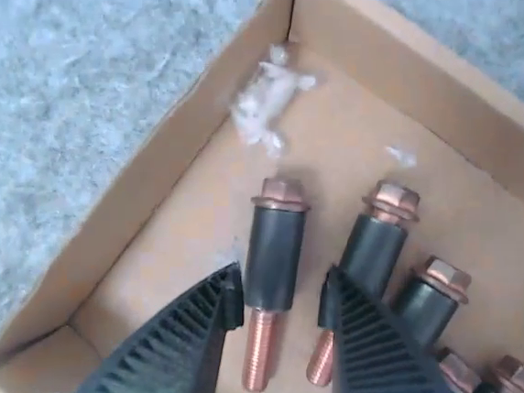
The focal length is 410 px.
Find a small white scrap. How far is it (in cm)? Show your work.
Position in the image: (268, 92)
Edges: (249, 144), (290, 69)
Span in the image = sqrt((290 - 249)^2 + (144 - 69)^2) = 85 px
Real span ≈ 2.9 cm
Distance from the camera = focal length * real span / span in the image = 410 * 2.9 / 85 = 14.0 cm
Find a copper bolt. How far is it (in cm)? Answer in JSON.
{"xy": [320, 369], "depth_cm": 14.1}
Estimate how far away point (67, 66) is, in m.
0.158
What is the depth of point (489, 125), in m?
0.123
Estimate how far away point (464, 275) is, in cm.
13.4
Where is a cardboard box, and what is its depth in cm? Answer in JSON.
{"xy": [488, 177], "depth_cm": 14.9}
